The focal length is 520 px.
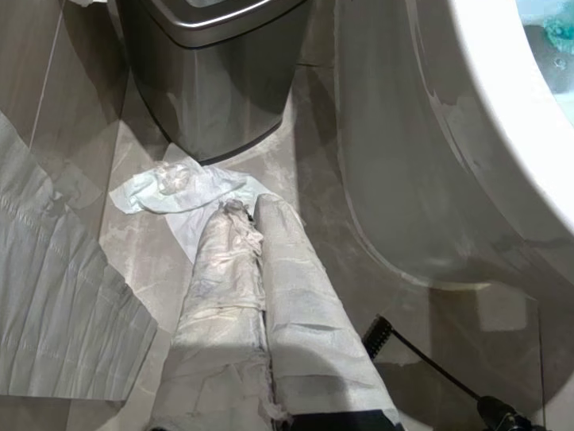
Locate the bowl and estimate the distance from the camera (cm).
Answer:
(486, 109), 33.0 cm

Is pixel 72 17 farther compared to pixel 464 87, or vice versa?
pixel 72 17

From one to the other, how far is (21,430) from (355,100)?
0.53 metres

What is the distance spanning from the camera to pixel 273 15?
1.693 feet

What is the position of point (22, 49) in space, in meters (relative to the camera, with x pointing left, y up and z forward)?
(0.212, 0.134, 0.395)

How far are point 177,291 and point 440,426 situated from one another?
374mm

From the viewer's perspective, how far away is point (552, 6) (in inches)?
22.41

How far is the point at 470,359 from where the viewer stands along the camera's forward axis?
70.6 centimetres

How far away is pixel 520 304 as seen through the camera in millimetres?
744

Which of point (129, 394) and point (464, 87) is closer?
point (464, 87)

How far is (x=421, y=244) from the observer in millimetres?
649

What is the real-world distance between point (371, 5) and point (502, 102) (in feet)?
0.95

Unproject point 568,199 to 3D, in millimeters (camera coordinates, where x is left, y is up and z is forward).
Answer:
(-153, 8, 318)

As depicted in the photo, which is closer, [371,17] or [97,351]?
[97,351]

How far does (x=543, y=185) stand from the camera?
0.32 metres

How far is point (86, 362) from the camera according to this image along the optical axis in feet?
1.12

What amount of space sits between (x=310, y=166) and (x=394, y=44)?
0.27 meters

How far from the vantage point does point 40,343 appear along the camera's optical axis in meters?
0.25
